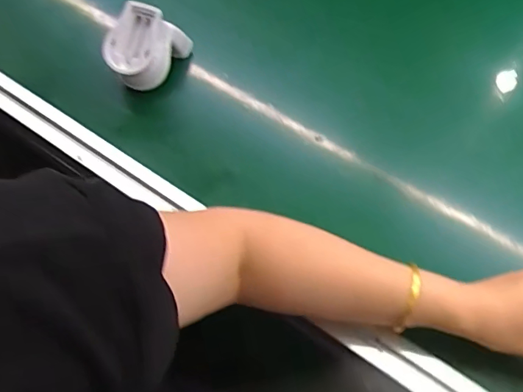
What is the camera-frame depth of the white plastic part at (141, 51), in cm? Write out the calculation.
Edges: (128, 0), (185, 58)
Real span parallel to the image plane ≈ 10.2 cm
Span in the image = sqrt((185 - 128)^2 + (58 - 0)^2) = 81 px
Focal length ≈ 480 px
Distance from the camera = focal length * real span / span in the image = 480 * 10.2 / 81 = 60.4 cm
